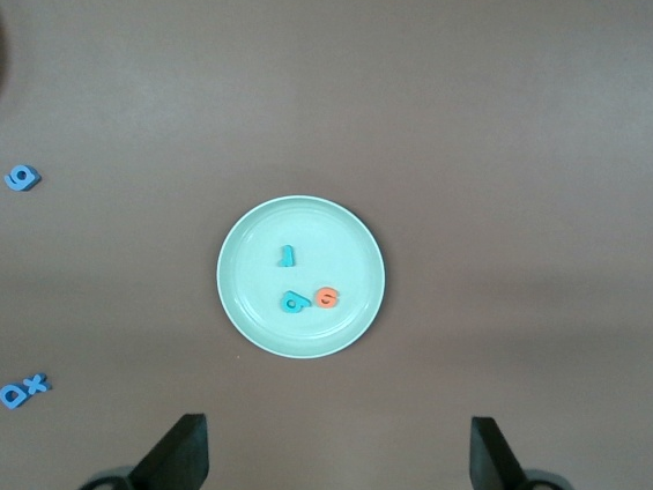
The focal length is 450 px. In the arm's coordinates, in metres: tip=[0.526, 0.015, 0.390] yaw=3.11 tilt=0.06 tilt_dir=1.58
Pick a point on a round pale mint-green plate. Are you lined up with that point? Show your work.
Round pale mint-green plate: at (338, 255)
Going straight down, the gripper lands at: (359, 257)
Gap right in the image ≈ -0.026 m
Gap up in the image ≈ 0.002 m
Image right, in the arm's axes = (cos(yaw), sin(yaw)) = (cos(3.11), sin(3.11)) = (-1.000, 0.032)
Image up, in the arm's axes = (-sin(yaw), cos(yaw)) = (-0.032, -1.000)
Move = gap right × image right + gap up × image up = -0.026 × (-1.000, 0.032) + 0.002 × (-0.032, -1.000) = (0.026, -0.003) m
Target = tip + move = (0.526, 0.015) + (0.026, -0.003) = (0.552, 0.012) m
Distance to move = √(0.026² + (-0.003)²) = 0.026 m
Lined up (within 0.02 m)? 0.026 ≥ 0.02, so no
